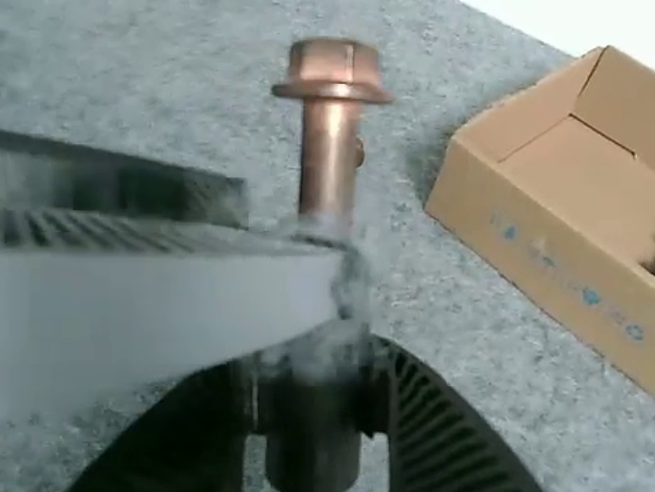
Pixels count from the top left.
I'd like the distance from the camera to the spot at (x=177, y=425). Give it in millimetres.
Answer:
96
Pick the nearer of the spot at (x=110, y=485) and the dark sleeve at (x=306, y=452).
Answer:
spot at (x=110, y=485)
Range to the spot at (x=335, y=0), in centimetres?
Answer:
44.8
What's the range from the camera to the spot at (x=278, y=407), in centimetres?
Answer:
11.0
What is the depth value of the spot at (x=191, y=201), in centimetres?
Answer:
13.9
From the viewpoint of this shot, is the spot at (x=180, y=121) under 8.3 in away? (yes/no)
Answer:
No.
